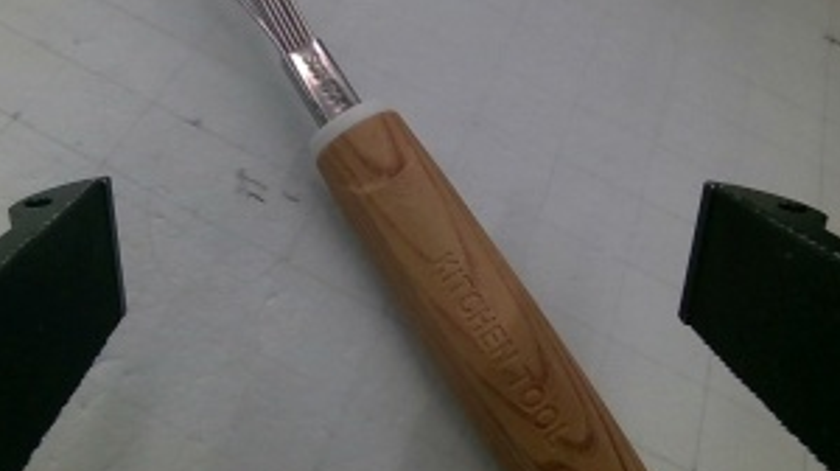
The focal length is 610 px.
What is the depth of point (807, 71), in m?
0.197
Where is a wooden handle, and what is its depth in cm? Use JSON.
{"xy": [561, 447], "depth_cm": 11.0}
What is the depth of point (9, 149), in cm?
13.6
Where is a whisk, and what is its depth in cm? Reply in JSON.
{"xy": [525, 391], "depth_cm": 11.3}
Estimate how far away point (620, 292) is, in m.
0.145
